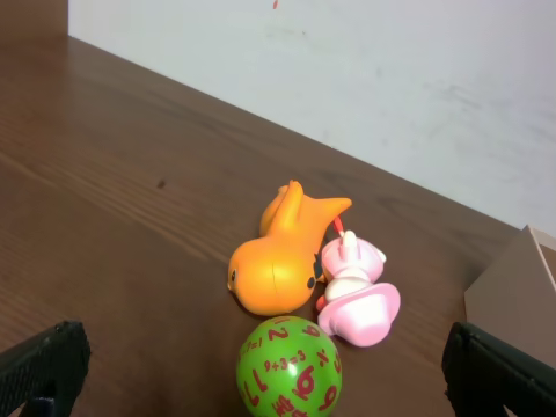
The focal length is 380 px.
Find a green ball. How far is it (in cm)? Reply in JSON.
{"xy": [289, 366], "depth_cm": 21.3}
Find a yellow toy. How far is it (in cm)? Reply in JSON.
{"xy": [271, 284], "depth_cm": 27.5}
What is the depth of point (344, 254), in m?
0.324
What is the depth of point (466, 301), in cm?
40.4
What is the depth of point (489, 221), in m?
0.578
